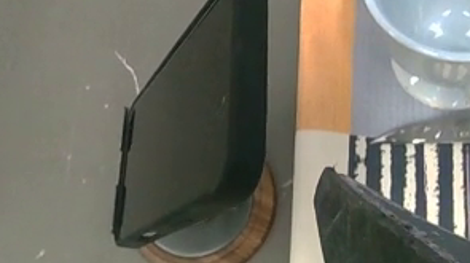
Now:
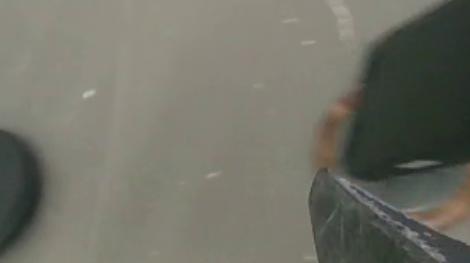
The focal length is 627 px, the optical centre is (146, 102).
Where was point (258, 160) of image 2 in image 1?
[79, 230]
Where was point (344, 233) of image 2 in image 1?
on the gripper
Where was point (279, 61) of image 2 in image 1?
[84, 129]
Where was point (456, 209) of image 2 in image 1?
[251, 240]
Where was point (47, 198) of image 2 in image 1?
out of view
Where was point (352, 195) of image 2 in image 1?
on the gripper
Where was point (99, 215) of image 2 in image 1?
out of view
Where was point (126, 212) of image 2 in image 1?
out of view
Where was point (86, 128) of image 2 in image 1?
out of view
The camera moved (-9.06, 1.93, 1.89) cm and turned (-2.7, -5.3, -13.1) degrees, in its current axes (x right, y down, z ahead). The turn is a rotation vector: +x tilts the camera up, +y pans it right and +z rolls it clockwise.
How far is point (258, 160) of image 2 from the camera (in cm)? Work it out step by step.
Match in image 1: (79, 230)
Lens distortion: small
Without the rotation = (79, 230) rotated by (2.7, 5.3, 13.1) degrees = (114, 187)
Disparity in x = 114 - 258 = -144 px
Pixels from centre = 114 - 146 = -32 px
Depth = (focal length * move right - pixels from centre * move ahead) / disparity = (627 * (-9.06) - (-32) * 1.89) / (-144) = (-5680.62 - (-60.48)) / (-144) = -5620.14 / (-144) = 39.0 cm
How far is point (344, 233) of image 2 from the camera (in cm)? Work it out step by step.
Match in image 1: it moves with the camera, so can't triangulate
Estimated depth: about 12.6 cm
